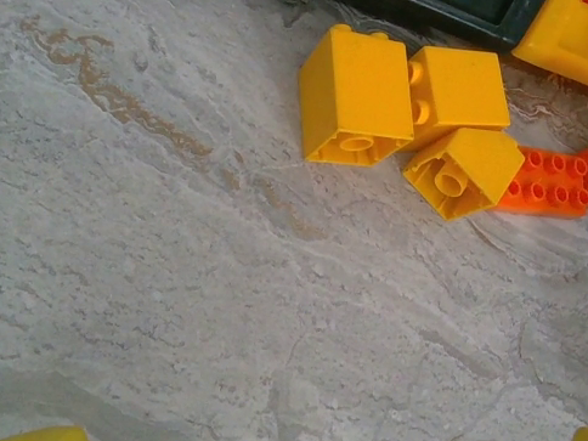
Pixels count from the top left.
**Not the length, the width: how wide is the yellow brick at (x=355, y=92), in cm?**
About 4.2 centimeters.

